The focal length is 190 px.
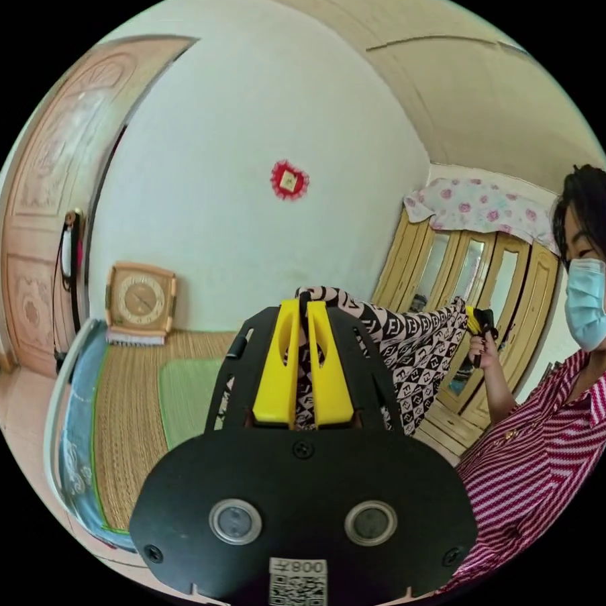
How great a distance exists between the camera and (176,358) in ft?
2.847

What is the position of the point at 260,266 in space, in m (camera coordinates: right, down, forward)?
(-0.303, -0.261, 1.332)

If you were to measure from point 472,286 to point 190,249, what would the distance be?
2.575 m

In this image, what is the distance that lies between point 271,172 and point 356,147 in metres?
0.962

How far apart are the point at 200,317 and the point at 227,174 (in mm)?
936

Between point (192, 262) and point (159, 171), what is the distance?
58.4 cm

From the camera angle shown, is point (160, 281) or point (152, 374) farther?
point (160, 281)

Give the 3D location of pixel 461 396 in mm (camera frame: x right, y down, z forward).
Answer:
(1720, 999, 1467)

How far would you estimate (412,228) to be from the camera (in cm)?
203.3

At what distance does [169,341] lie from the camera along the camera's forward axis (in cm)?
95.0

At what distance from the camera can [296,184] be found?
1.246 meters

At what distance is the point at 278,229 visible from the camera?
130.6 cm

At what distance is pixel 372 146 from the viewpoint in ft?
4.900

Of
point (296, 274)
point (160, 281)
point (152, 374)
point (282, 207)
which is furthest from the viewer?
point (296, 274)

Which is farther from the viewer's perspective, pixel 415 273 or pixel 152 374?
pixel 415 273

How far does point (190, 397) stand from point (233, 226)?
99.7 cm

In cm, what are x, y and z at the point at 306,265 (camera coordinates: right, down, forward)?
(2.8, -31.5, 157.2)

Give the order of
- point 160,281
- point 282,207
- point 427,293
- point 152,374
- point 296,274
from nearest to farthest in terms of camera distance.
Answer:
point 152,374
point 160,281
point 282,207
point 296,274
point 427,293

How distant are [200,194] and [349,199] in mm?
1276

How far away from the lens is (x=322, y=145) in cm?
121.2

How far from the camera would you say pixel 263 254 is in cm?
130.9

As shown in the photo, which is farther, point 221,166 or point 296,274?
point 296,274

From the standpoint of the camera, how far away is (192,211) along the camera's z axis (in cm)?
92.6
